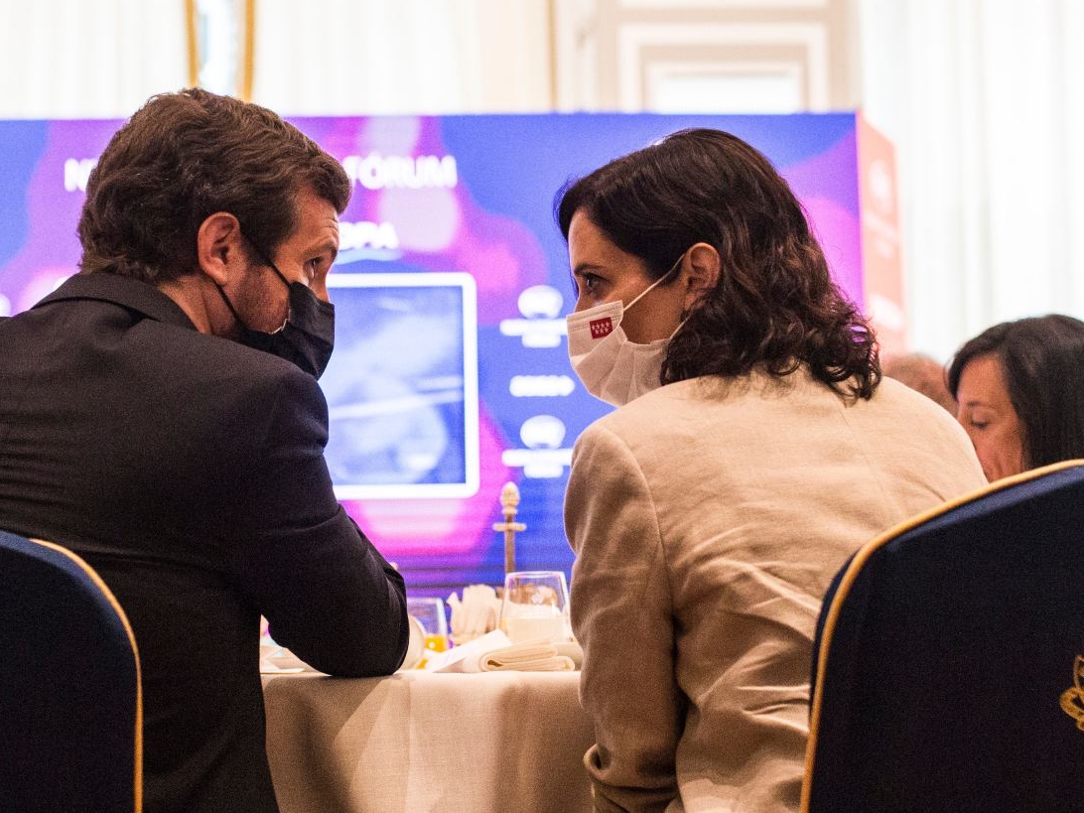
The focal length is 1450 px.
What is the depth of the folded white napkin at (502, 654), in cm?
155.7
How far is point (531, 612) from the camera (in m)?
1.65
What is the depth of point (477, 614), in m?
1.87
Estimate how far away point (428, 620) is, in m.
2.00
